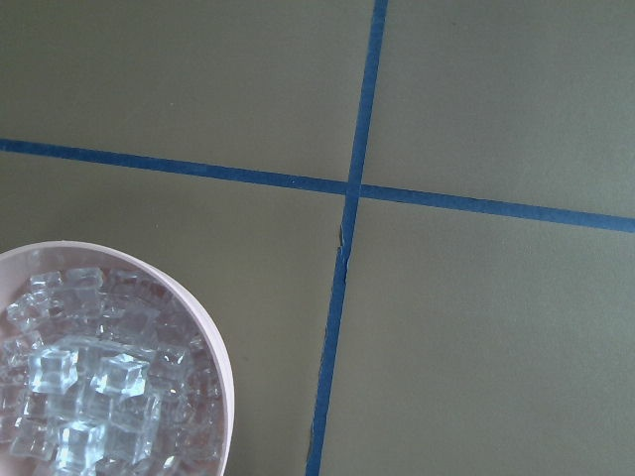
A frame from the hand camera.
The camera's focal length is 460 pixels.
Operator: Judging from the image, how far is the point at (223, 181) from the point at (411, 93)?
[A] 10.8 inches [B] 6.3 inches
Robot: B
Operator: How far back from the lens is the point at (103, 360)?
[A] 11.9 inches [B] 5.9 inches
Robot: A
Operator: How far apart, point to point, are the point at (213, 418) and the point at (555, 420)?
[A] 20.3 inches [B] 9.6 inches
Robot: B
